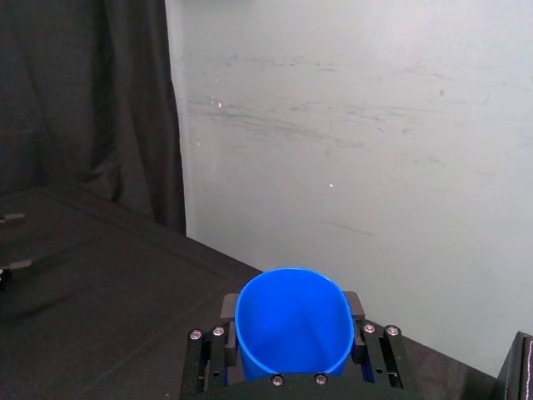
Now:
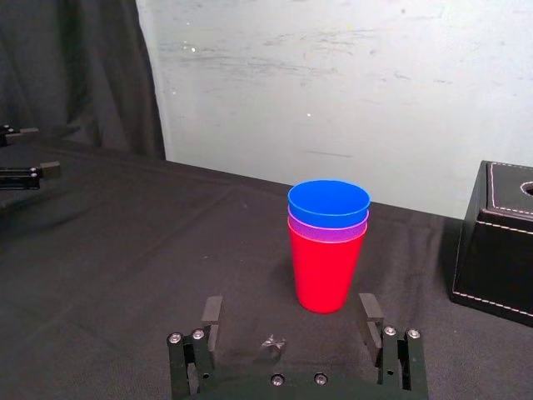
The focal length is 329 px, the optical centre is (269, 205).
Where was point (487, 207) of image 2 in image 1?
out of view
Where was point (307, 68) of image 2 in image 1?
[333, 139]
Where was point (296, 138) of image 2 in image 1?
[316, 207]
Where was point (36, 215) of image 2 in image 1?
[17, 296]
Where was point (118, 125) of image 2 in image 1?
[140, 172]
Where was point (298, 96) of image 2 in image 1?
[321, 165]
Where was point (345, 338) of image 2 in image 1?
out of view
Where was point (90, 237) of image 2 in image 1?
[58, 340]
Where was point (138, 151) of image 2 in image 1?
[158, 198]
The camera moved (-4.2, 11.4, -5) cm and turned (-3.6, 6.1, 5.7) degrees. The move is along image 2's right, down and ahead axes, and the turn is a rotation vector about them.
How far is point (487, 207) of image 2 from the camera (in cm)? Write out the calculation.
Match in image 1: out of view, so can't triangulate
Estimated depth ~ 25.3 cm
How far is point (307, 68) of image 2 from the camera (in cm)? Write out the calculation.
Match in image 1: (333, 139)
Lens distortion: small
With the camera's turn undone = (333, 139) rotated by (3.6, -6.1, -5.7) degrees = (290, 114)
Parallax in y = 114 - 68 = 46 px
Pixels from centre = 114 - 205 = -91 px
Depth = (focal length * move down - pixels from centre * move ahead) / parallax = (329 * 11.4 - (-91) * (-5)) / 46 = (3750.6 - 455) / 46 = 3295.6 / 46 = 71.6 cm
